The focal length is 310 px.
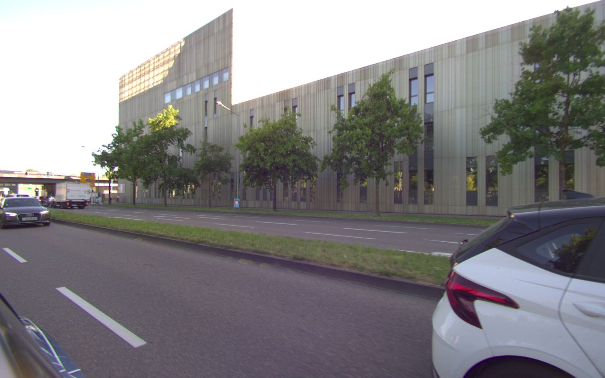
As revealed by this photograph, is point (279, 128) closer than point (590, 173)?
No

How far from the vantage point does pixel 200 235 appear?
913 cm

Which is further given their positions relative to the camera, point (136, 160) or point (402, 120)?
point (136, 160)

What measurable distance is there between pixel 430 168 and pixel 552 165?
7804mm

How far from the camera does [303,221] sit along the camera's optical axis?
2022cm

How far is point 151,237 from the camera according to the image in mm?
9710

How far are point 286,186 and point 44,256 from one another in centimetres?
2491

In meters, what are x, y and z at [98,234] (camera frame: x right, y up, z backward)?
(-7.63, -1.73, -12.03)

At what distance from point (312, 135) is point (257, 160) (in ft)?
31.4

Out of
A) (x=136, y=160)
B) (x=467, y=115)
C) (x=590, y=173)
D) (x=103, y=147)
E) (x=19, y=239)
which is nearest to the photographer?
(x=19, y=239)

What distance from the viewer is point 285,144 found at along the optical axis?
26.7 meters

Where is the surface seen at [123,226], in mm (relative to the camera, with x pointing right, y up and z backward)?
(-7131, -1511, -12866)

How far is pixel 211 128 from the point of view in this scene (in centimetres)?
4652

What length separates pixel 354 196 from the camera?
99.5ft

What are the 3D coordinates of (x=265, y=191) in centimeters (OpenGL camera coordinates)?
(-391, -36, -3856)

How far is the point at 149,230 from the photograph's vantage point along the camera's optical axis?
10.7 m

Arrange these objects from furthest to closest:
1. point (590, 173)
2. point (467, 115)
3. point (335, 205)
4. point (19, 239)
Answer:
point (335, 205) > point (467, 115) > point (590, 173) > point (19, 239)

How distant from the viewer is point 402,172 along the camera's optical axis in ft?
89.8

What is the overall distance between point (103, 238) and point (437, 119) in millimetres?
24393

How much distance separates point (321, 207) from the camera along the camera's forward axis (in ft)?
108

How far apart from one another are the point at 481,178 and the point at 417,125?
796 cm

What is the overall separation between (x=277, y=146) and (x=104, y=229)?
612 inches

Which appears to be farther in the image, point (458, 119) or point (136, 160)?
point (136, 160)
